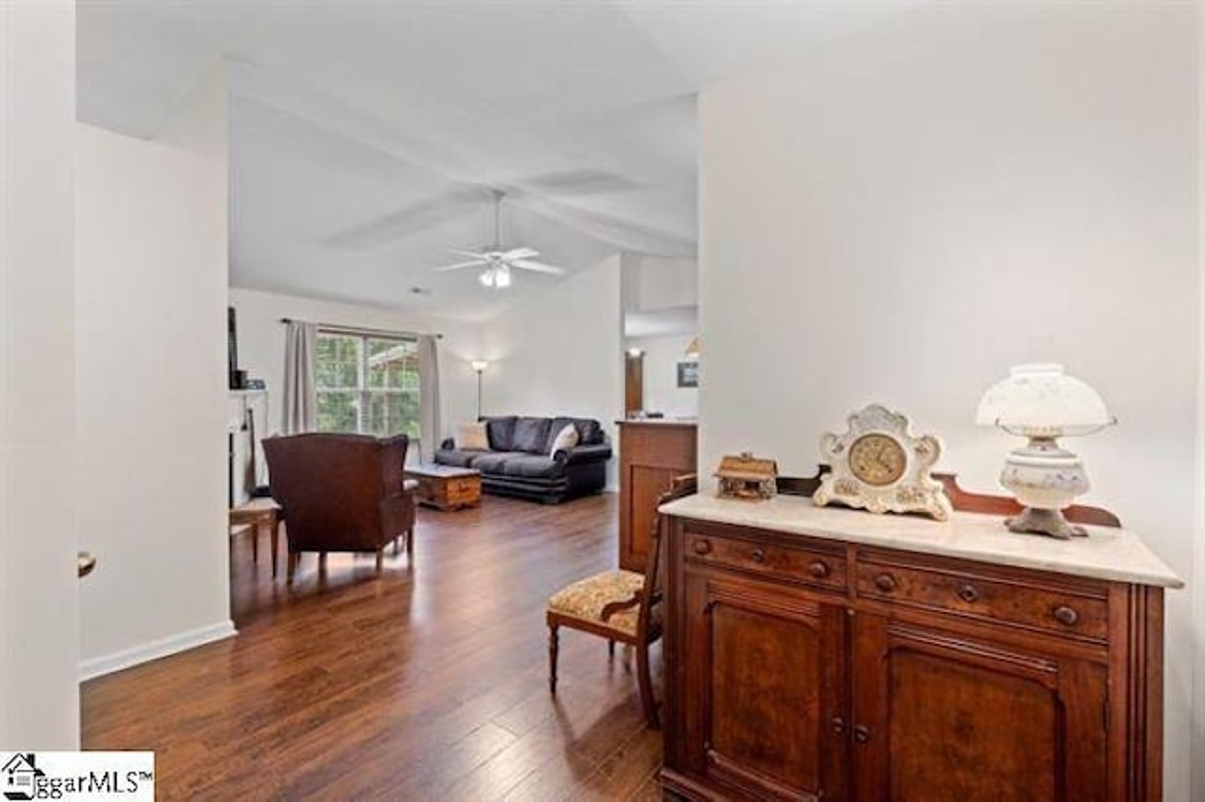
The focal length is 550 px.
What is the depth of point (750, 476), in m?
1.957
